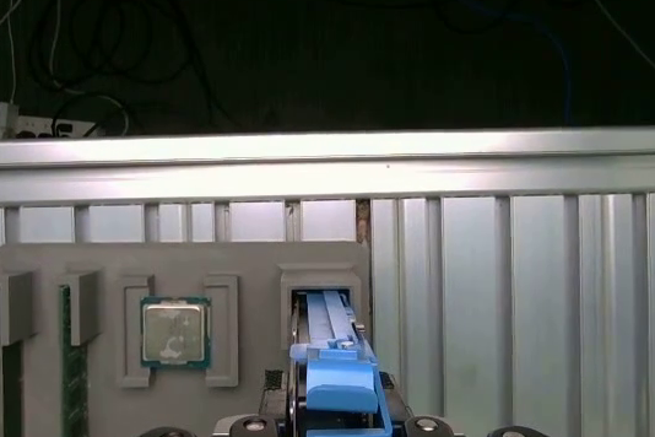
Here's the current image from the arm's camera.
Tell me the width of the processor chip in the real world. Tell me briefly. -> Probably around 1.3 in.
